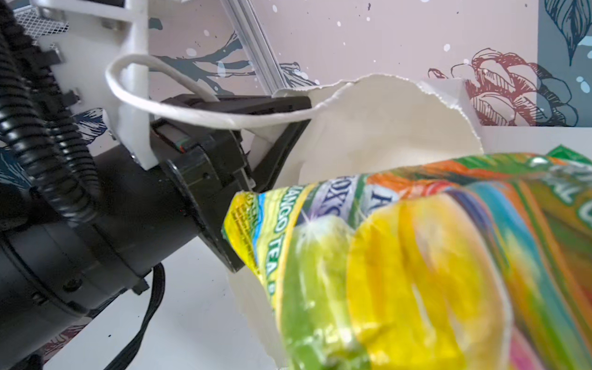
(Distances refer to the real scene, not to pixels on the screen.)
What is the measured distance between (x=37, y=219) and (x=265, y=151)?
11.1 cm

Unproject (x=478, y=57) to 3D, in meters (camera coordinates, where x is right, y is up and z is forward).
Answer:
(0.283, 0.185, 0.447)

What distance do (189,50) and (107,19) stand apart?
1.902 ft

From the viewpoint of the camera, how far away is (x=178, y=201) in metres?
0.160

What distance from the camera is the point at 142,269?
0.534ft

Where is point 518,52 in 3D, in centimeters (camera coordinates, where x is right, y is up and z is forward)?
(32.2, 18.0, 40.6)

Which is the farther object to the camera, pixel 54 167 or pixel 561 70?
pixel 561 70

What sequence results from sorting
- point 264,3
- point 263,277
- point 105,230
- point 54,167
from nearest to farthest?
point 263,277 < point 54,167 < point 105,230 < point 264,3

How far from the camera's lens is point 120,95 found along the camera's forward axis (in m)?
0.136

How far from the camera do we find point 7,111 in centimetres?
11.7

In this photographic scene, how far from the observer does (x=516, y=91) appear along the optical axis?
0.433 m

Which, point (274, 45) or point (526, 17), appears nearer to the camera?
point (526, 17)

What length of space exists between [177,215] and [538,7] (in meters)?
0.481

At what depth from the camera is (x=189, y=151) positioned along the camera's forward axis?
0.140 metres

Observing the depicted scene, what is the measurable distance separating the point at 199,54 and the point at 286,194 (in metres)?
0.669

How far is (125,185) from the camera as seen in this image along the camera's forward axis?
0.154 m

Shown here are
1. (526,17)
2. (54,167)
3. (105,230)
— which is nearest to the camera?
(54,167)

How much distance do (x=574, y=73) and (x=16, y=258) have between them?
0.562 meters

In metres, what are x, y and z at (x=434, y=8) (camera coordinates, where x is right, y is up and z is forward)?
(0.215, 0.254, 0.454)

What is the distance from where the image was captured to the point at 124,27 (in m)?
0.139

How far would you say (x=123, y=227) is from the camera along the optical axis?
5.94 inches

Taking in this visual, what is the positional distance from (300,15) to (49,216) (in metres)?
0.597

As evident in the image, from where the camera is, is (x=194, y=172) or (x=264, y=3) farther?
(x=264, y=3)
